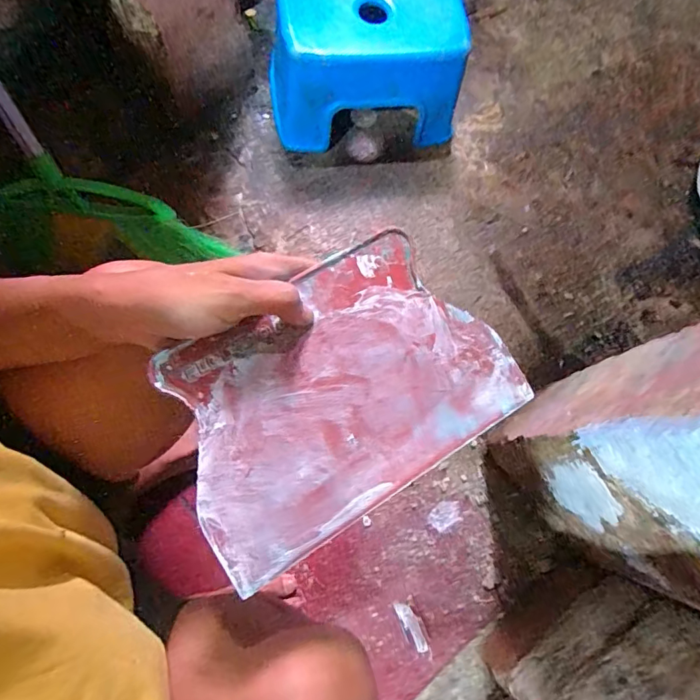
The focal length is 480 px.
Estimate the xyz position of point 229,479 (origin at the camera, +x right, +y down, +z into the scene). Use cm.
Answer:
(-6.8, 7.3, 27.0)

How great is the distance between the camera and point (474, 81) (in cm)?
86.0

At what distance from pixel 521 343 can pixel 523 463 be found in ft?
0.581

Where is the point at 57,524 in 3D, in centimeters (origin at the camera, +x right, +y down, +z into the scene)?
(-17.3, 10.3, 28.3)

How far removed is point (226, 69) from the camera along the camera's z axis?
2.296 feet

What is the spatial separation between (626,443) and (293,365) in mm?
223

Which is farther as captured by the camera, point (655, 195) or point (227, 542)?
point (655, 195)

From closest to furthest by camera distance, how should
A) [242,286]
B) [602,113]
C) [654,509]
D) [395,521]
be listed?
[242,286] → [654,509] → [395,521] → [602,113]

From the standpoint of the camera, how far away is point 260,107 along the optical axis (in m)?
0.794

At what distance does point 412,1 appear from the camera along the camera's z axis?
2.205 feet

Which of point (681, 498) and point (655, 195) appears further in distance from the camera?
point (655, 195)

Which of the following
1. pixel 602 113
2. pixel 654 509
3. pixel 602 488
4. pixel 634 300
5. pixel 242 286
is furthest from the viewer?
pixel 602 113

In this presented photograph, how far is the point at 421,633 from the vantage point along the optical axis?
24.29 inches

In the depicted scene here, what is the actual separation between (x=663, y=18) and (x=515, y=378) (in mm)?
1008

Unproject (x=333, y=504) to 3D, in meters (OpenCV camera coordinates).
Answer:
(-0.010, 0.090, 0.279)

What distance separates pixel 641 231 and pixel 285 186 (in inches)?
23.29

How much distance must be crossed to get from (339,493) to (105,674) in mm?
143

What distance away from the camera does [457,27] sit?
671 millimetres

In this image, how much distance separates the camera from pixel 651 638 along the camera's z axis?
41.5 cm

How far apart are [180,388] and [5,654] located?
13.6cm

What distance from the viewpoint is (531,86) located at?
85.3cm

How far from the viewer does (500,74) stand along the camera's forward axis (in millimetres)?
863
